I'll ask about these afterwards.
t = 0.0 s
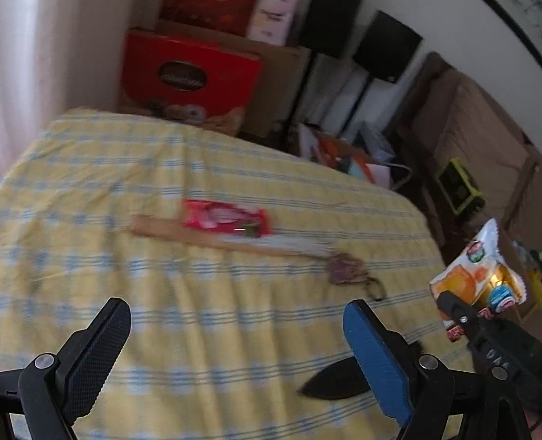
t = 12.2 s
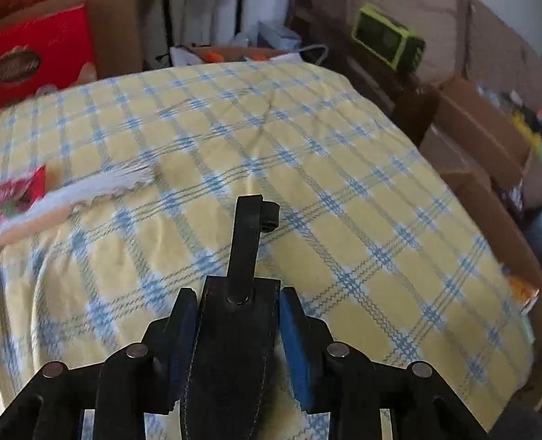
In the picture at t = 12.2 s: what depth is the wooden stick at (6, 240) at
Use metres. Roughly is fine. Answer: 0.12 m
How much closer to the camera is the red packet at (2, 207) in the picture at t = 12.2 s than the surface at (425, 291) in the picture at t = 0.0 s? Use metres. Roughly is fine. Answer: 0.21 m
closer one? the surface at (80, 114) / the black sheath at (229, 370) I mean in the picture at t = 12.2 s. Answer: the black sheath at (229, 370)
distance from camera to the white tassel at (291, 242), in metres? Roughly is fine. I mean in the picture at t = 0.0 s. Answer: 0.28 m
